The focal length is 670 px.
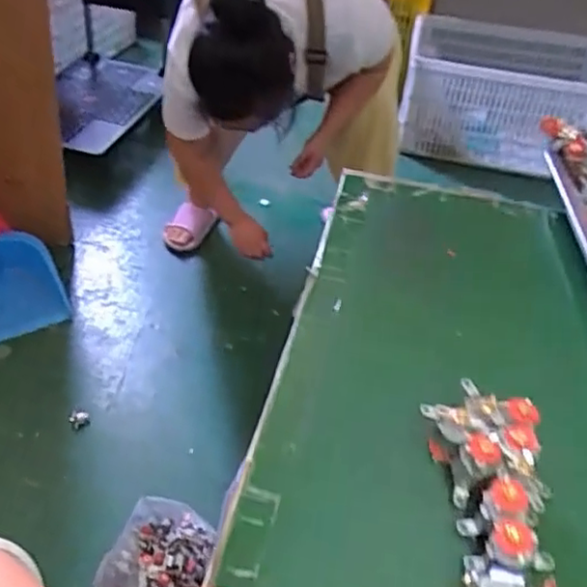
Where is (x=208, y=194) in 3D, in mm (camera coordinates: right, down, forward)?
(-174, -201, 1340)

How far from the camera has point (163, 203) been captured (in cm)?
154.0

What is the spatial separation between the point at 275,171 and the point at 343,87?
372 mm

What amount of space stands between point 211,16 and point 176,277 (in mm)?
683

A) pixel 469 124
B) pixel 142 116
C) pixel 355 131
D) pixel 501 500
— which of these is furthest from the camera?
pixel 469 124

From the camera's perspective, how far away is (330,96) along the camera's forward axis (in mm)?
1276

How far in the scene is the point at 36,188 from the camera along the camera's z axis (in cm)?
135.8

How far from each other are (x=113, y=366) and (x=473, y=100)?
4.319 ft

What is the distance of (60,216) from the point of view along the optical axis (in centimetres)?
144.0

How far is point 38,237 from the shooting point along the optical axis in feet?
4.535

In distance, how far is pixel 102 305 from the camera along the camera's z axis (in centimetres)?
136.6

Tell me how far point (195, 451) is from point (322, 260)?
824mm

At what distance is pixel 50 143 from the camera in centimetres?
135.1

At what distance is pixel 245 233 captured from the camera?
1464 mm

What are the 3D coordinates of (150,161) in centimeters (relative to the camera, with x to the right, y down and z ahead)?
(-36.2, -33.3, 165.1)

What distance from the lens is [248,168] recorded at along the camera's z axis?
163.0 centimetres

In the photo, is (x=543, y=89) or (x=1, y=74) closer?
(x=1, y=74)

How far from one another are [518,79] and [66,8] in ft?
3.998

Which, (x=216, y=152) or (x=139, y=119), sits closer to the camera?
(x=216, y=152)

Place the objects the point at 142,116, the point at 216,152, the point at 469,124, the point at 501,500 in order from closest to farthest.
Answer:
the point at 501,500 → the point at 216,152 → the point at 142,116 → the point at 469,124

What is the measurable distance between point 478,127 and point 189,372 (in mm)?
1307

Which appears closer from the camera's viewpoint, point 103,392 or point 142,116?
point 103,392

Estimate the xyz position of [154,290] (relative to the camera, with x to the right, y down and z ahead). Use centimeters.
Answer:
(-30.3, -0.8, 143.6)
